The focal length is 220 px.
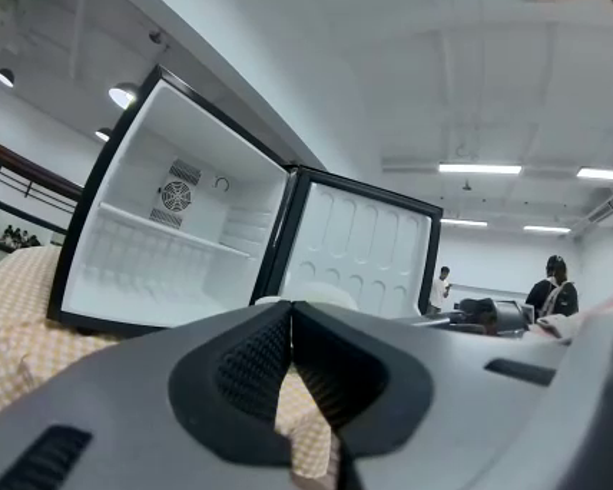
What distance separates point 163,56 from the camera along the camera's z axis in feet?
5.81

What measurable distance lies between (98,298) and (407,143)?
4394 mm

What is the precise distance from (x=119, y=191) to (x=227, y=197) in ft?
1.02

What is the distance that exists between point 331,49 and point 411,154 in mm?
2529

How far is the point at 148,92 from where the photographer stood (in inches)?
9.46

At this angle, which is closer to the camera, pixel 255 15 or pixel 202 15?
pixel 202 15

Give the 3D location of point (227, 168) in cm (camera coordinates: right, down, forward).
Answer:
(-23.0, -21.7, 56.8)

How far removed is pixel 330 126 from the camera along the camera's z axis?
240.8 centimetres

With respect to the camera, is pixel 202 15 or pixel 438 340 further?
pixel 202 15

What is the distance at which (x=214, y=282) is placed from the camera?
0.59 metres

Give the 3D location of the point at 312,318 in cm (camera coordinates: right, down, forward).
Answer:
(0.3, 3.3, 9.9)

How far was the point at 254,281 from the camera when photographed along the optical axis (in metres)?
0.52

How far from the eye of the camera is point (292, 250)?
502 mm

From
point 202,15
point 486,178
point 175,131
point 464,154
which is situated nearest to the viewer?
point 175,131

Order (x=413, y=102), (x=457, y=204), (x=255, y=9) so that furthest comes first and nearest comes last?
(x=457, y=204) > (x=413, y=102) > (x=255, y=9)

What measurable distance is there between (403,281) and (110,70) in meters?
3.61

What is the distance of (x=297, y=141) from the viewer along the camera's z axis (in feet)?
6.71

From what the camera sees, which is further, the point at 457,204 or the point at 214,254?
the point at 457,204

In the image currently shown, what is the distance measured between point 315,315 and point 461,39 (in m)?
3.19

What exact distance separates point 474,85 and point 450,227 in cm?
398.6

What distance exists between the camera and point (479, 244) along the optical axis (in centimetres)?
486.2

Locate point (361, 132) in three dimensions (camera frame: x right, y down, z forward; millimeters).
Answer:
(924, -1770, 3127)

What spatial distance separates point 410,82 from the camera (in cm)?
230.0
